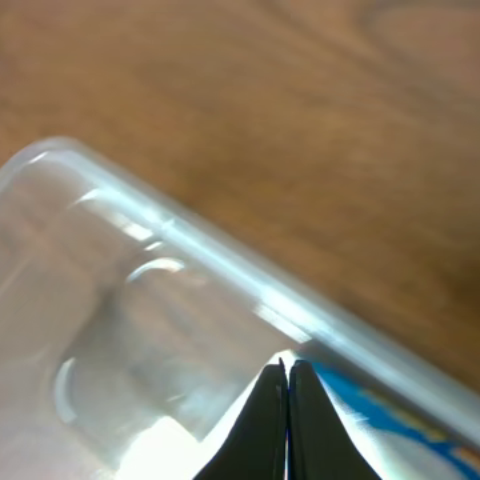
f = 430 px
side-to-side offset of the container near (75, 334) from fingertips
Tell me briefly.
12.1 cm to the left, approximately.
If the gripper moves 6 cm in the direction it points, is it still short of the container near (75, 334), or not? True or false?
True
